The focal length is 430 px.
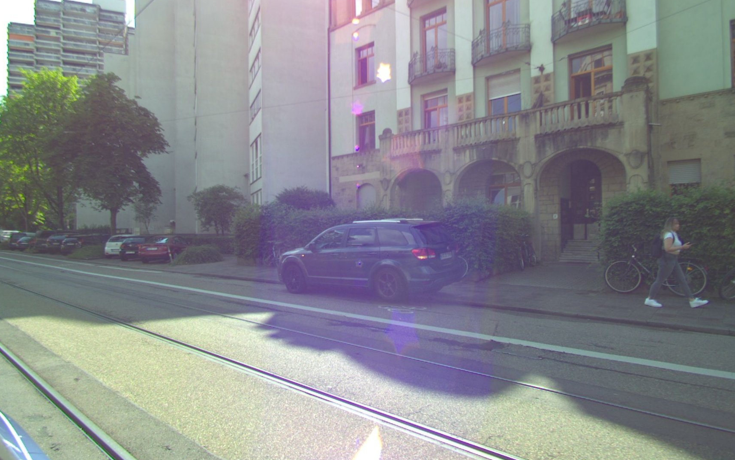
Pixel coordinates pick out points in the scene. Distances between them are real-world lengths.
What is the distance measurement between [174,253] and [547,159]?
718 inches

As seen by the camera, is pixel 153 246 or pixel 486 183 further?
pixel 153 246

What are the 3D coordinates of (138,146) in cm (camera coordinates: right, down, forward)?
(-1702, -606, 3113)

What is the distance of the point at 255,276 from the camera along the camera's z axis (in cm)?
1458

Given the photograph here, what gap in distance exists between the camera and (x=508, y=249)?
12847 mm

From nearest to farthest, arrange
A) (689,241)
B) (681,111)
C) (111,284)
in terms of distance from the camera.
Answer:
(689,241) → (111,284) → (681,111)

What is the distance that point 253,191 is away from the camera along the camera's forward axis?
31.2m

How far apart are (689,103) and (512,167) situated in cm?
556

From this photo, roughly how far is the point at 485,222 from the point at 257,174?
2665 centimetres

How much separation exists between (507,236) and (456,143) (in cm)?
516

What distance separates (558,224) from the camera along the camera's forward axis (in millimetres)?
15490

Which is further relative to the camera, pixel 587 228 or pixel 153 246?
pixel 153 246

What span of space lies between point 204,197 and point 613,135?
25.1m

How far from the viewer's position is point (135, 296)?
33.2 feet

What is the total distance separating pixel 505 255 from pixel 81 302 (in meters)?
11.0

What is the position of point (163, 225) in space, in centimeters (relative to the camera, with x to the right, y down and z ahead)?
(-2106, -46, 4360)

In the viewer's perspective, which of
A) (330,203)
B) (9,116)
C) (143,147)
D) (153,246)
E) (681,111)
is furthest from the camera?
(9,116)

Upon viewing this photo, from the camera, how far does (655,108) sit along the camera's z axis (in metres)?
13.6

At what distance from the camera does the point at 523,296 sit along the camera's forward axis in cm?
932

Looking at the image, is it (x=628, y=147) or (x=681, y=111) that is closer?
(x=628, y=147)

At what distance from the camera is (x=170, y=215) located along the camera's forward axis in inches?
1726

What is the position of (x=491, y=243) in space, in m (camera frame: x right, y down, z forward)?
(3.30, 0.34, 11.49)

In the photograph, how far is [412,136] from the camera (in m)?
17.5
